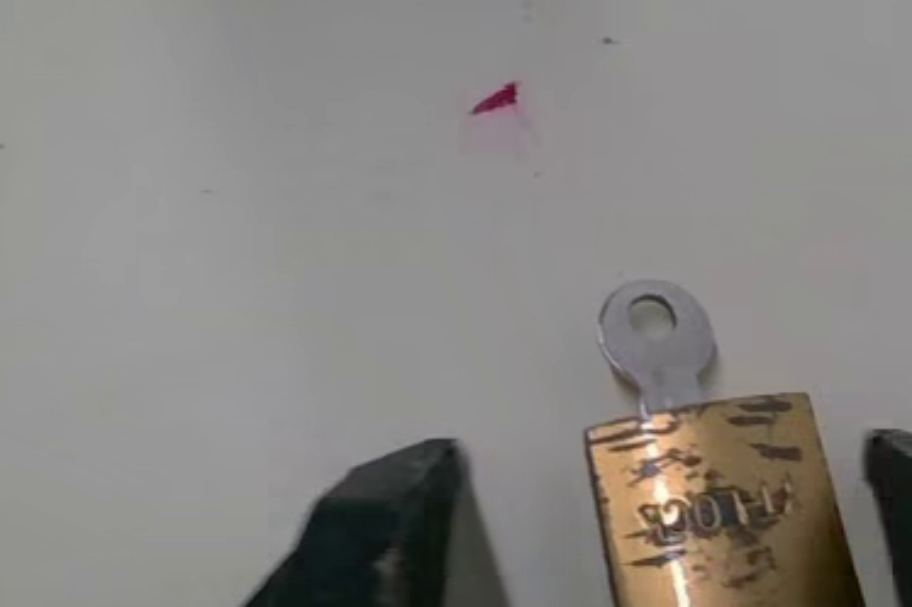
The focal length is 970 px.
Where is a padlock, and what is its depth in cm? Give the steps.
Pixel: (723, 537)
Edge pixels: (613, 580), (842, 534)
Apparent size = √((842 − 613)² + (580 − 534)²) = 234 px
Real size ≈ 2.3 cm
Depth = focal length × real size ÷ apparent size = 970 × 2.3 ÷ 234 = 9.5 cm
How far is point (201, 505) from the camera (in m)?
0.10
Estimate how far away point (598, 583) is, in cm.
10.1
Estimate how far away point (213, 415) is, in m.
0.11
